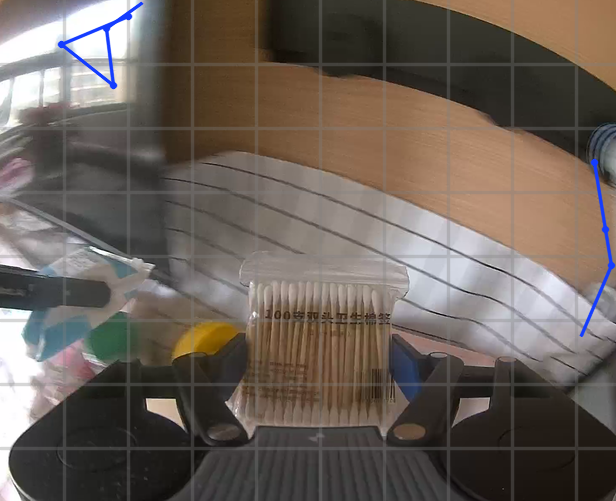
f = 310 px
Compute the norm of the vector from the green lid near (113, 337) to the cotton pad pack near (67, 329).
10.9 cm

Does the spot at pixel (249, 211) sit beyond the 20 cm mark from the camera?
Yes

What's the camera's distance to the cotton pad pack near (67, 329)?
16.8 cm

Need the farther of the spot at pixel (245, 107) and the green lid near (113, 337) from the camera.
The spot at pixel (245, 107)

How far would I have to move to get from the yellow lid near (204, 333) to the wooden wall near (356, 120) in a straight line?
25.2 cm

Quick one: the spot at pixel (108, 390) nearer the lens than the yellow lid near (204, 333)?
Yes

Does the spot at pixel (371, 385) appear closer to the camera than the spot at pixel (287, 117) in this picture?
Yes

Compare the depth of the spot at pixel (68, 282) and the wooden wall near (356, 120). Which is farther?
The wooden wall near (356, 120)

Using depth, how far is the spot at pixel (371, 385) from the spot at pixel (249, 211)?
29.9 cm

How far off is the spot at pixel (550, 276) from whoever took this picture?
29.8 cm

